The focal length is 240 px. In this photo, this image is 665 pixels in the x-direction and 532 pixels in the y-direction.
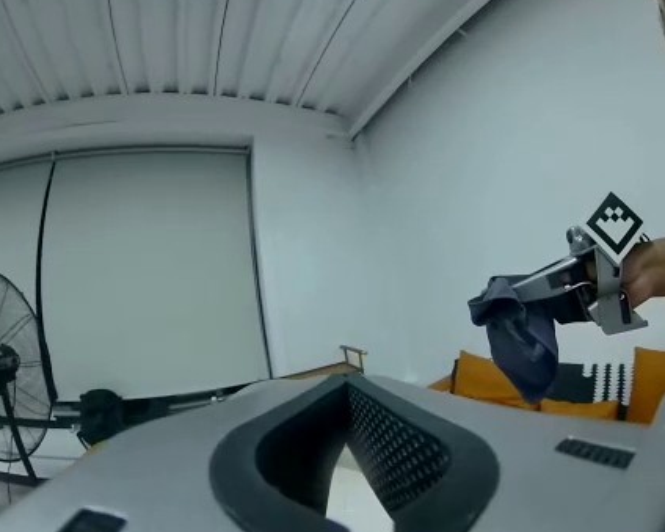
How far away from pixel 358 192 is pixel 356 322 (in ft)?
4.063

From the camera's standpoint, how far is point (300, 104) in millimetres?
2078

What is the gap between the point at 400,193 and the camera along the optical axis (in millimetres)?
1924

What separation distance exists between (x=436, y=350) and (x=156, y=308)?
7.004ft

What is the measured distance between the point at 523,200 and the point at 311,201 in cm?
158.7

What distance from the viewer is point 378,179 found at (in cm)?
213.9

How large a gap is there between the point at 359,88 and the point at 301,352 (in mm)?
2432

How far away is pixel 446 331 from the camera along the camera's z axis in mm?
1587

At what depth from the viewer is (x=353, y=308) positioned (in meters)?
2.026

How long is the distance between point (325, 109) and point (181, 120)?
1.405 meters

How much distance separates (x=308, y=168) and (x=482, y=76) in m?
1.580

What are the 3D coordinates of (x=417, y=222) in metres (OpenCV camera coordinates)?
(0.676, -0.346, 1.783)

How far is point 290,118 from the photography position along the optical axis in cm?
202.5

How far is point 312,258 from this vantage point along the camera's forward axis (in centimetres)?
195.0

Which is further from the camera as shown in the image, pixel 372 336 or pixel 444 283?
pixel 372 336

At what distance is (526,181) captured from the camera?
106.7cm

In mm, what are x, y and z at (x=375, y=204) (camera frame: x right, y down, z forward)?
(413, -588, 2198)

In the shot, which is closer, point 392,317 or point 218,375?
point 218,375

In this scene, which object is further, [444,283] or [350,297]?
[350,297]

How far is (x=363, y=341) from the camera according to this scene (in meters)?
2.013

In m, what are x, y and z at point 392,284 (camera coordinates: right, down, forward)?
(0.533, 0.169, 2.052)
